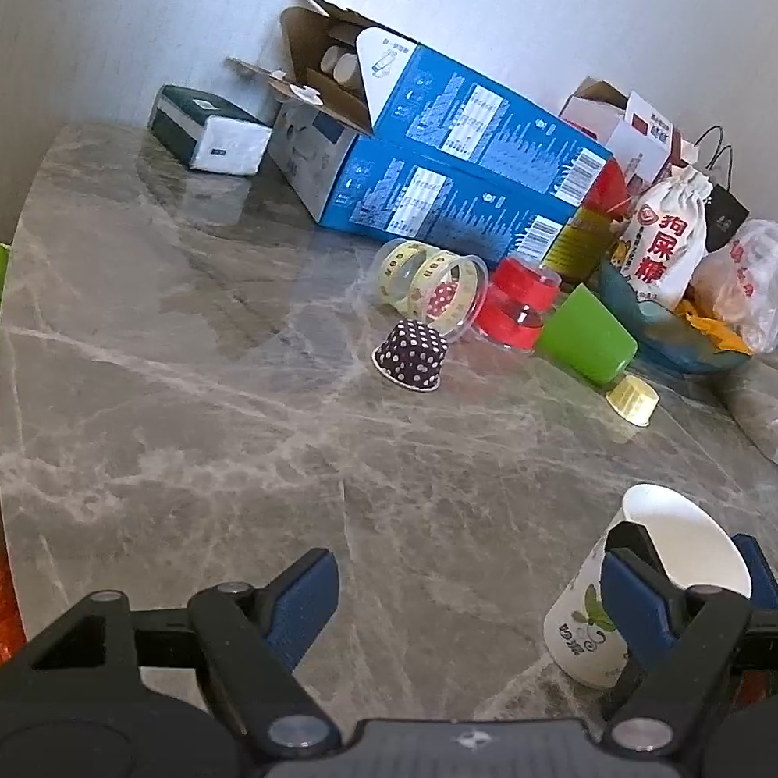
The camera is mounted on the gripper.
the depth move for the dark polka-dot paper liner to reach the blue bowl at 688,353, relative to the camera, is farther
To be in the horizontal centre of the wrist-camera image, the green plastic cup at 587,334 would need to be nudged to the left.
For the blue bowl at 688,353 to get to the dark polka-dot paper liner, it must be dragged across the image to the left.
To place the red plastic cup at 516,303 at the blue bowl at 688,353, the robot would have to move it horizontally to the right in the image.
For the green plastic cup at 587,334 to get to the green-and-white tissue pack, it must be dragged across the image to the left.
